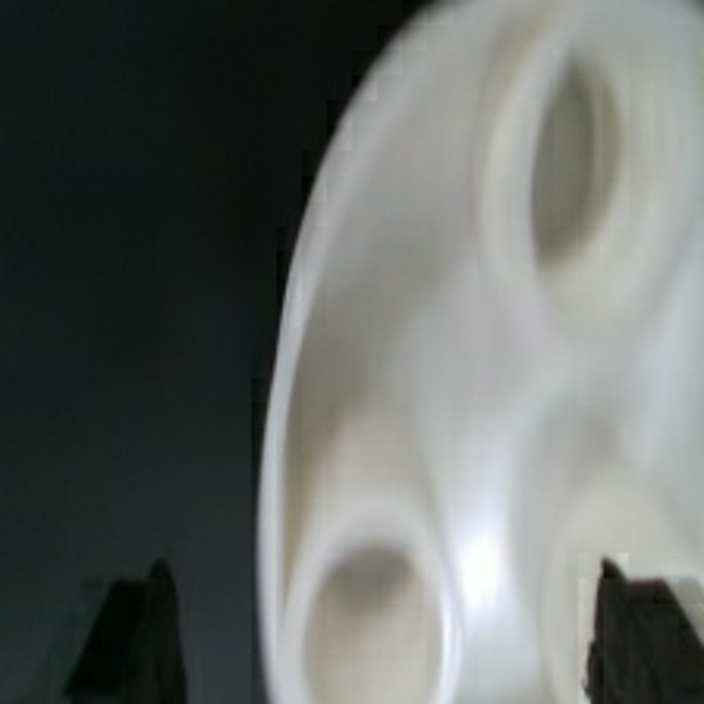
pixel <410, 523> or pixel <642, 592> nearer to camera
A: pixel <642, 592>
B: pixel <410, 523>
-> A: pixel <642, 592>
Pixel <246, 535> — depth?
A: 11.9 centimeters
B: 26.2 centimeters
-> A: 11.9 centimeters
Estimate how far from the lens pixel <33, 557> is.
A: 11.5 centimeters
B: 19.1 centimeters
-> A: 11.5 centimeters
